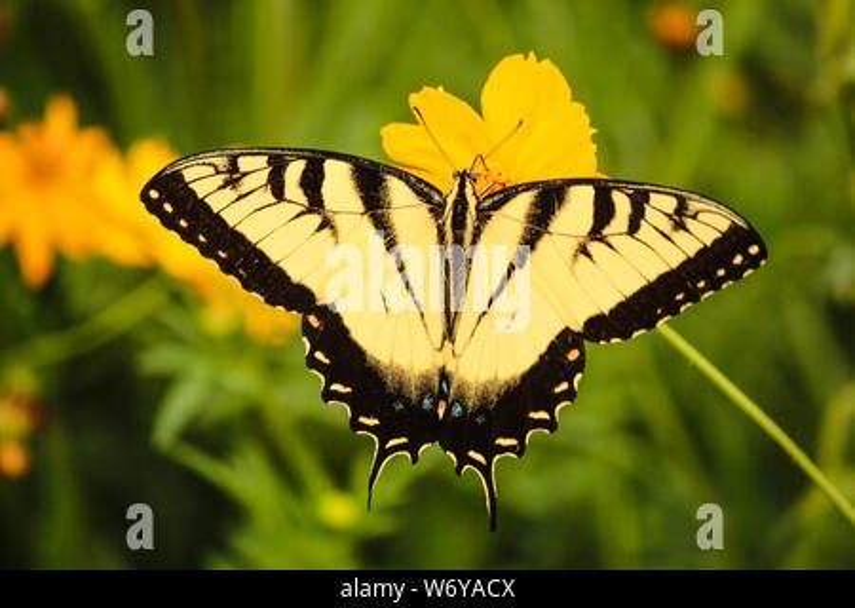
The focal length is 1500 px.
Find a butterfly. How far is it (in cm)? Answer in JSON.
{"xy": [449, 285], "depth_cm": 24.8}
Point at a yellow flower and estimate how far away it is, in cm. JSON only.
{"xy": [502, 130], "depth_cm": 23.5}
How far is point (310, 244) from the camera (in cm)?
24.5
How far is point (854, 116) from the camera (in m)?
0.272
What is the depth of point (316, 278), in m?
0.245
